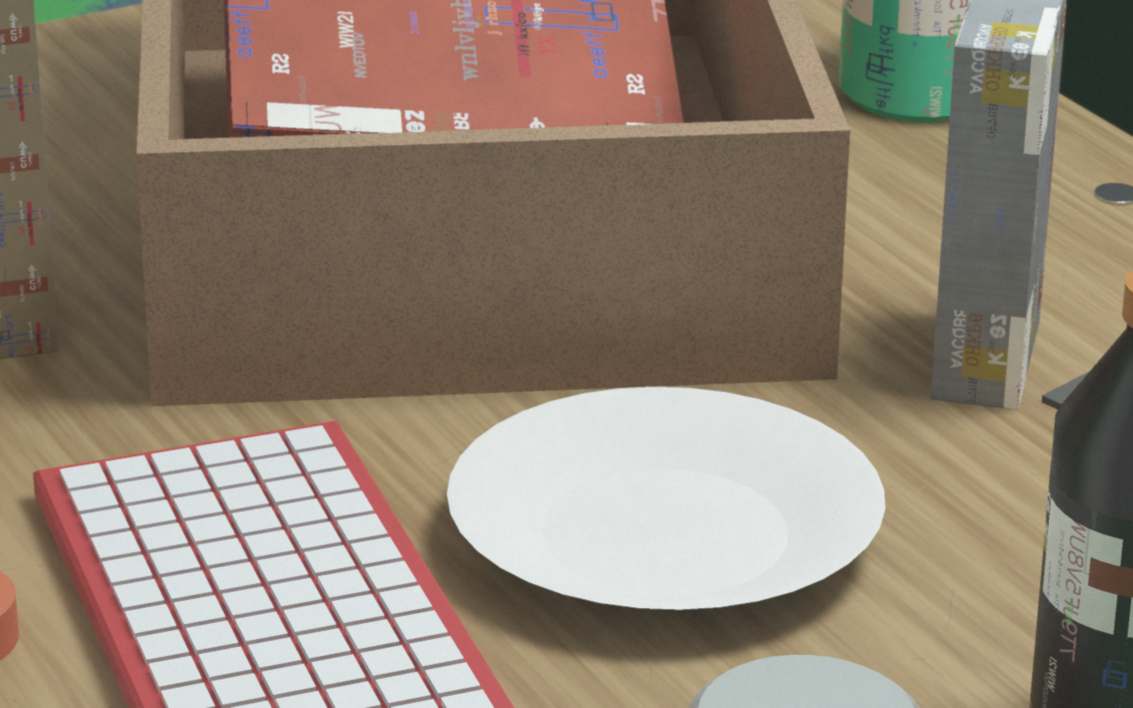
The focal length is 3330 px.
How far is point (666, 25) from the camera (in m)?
1.68
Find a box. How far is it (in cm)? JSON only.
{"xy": [997, 199], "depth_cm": 139.9}
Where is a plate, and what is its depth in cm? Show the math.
Location: (666, 497)
Opposite edges: (448, 497), (883, 497)
Apparent size = 883 − 448 = 435 px
Actual size ≈ 17.4 cm
Distance from the camera = focal length × actual size / apparent size = 3330 × 17.4 / 435 = 133.2 cm
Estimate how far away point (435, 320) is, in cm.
143.3
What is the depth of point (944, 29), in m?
1.68
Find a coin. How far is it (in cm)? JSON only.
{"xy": [1114, 194], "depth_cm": 163.2}
